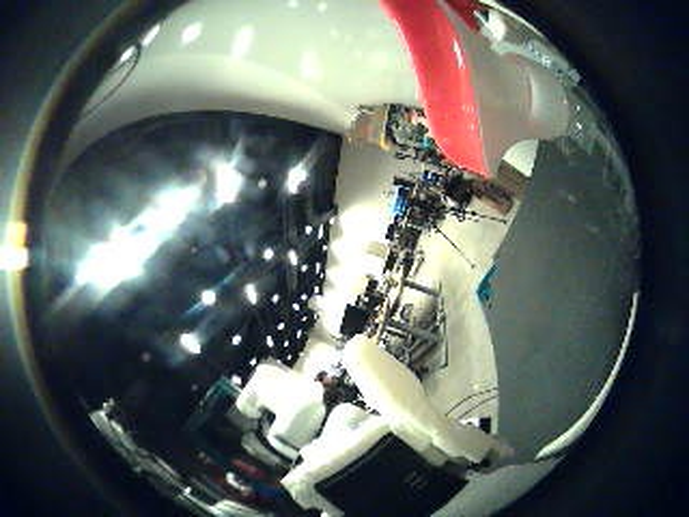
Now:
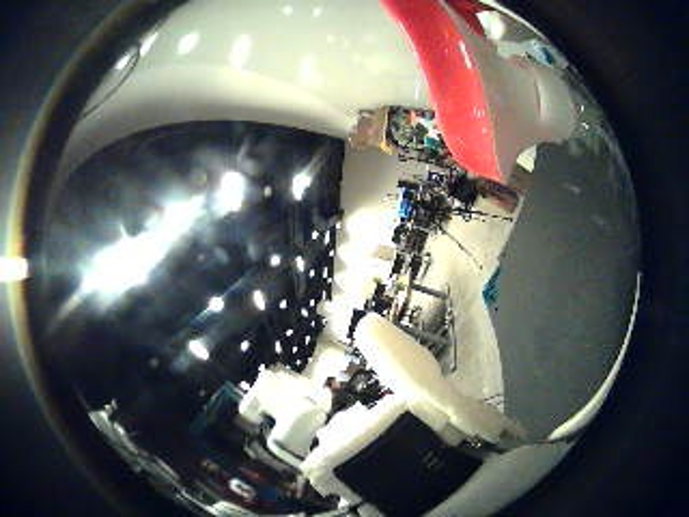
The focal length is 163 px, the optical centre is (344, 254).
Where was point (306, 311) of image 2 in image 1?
[298, 305]
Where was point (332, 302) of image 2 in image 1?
[324, 297]
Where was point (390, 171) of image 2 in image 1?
[387, 168]
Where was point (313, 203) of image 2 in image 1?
[307, 198]
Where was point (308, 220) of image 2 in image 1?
[302, 215]
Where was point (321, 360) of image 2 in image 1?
[312, 355]
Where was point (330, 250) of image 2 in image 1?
[323, 246]
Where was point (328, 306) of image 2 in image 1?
[319, 301]
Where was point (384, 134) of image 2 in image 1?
[383, 132]
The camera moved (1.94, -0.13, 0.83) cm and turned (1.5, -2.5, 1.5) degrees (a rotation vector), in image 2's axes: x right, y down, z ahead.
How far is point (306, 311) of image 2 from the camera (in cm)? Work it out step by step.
Same point in image 1: (298, 305)
Lens distortion: small
Without the rotation = (298, 305) rotated by (-1.5, 2.5, -1.5) degrees = (307, 310)
Shift in x = 307 - 306 = 1 px, too small to triangulate
Estimated depth ~ 566.2 cm
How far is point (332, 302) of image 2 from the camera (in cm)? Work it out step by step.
Same point in image 1: (324, 297)
Lens distortion: small
Without the rotation = (324, 297) rotated by (-1.5, 2.5, -1.5) degrees = (332, 302)
Shift in x = 332 - 332 = 0 px, too small to triangulate
Estimated depth ~ 659.4 cm
